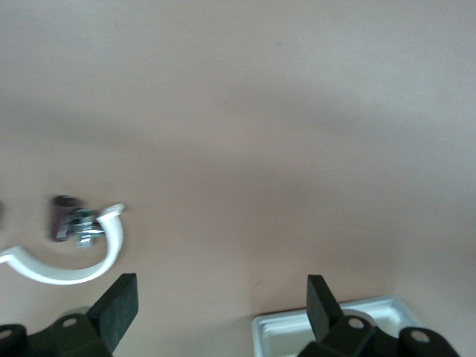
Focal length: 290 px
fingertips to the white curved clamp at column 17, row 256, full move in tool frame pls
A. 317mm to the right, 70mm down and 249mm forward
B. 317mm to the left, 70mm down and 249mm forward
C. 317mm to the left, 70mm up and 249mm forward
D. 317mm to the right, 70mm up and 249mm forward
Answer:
B.
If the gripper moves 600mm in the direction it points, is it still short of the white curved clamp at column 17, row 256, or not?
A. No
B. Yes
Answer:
A.
